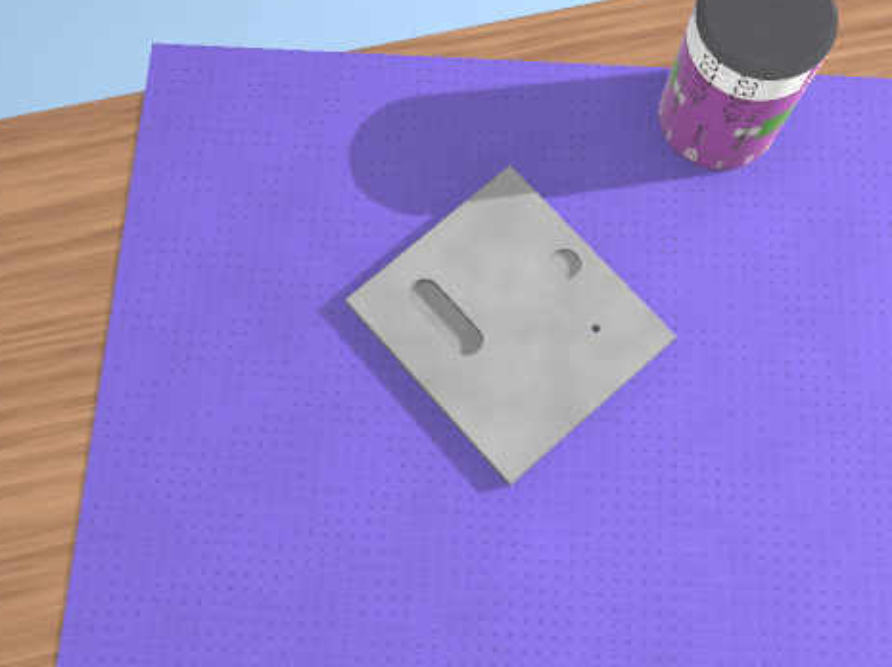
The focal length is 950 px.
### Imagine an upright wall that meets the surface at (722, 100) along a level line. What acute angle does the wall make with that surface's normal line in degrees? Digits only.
90

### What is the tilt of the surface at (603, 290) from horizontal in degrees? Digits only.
0

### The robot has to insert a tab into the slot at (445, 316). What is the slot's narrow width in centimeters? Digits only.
1.9

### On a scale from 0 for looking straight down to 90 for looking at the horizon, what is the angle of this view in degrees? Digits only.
17

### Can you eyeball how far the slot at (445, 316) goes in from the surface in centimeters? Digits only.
0.7

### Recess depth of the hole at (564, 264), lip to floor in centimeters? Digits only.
0.4

